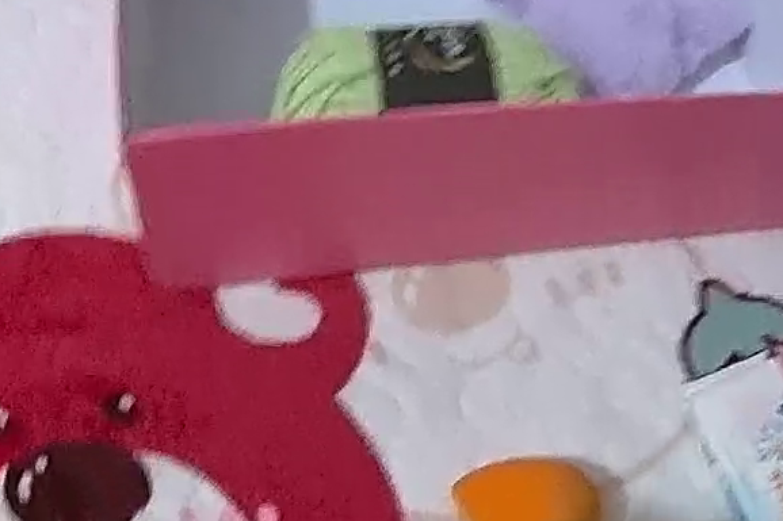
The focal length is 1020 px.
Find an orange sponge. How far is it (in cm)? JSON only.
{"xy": [527, 514], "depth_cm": 34.4}
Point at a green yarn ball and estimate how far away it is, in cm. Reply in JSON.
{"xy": [423, 72], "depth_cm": 35.5}
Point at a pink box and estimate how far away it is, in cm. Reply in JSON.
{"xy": [504, 187], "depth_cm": 35.9}
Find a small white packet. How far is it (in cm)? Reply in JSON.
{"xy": [775, 464], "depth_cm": 37.5}
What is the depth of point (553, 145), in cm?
33.8
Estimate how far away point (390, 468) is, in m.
0.374
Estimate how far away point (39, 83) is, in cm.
41.4
